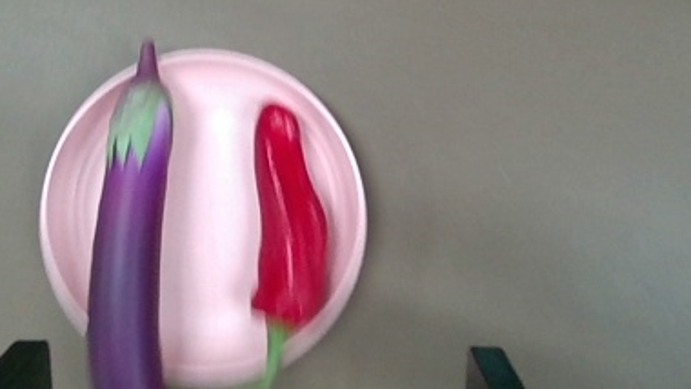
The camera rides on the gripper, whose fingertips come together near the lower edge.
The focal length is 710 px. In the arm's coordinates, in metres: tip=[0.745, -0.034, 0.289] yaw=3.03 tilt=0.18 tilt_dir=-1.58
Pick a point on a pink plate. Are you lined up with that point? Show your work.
Pink plate: pixel (202, 331)
Spot straight below the gripper: (295, 265)
Offset right in the image ~ -0.059 m
Offset up in the image ~ -0.044 m
Image right, in the arm's axes = (cos(yaw), sin(yaw)) = (cos(3.03), sin(3.03)) = (-0.994, 0.111)
Image up, in the arm's axes = (-sin(yaw), cos(yaw)) = (-0.111, -0.994)
Move = offset right * image right + offset up * image up = -0.059 * (-0.994, 0.111) + (-0.044) * (-0.111, -0.994) = (0.064, 0.037) m
Target = tip + move = (0.745, -0.034) + (0.064, 0.037) = (0.809, 0.003) m
Length of the move = sqrt(0.064**2 + 0.037**2) = 0.074 m
Lined up (within 0.02 m)? 0.074 >= 0.02, so no
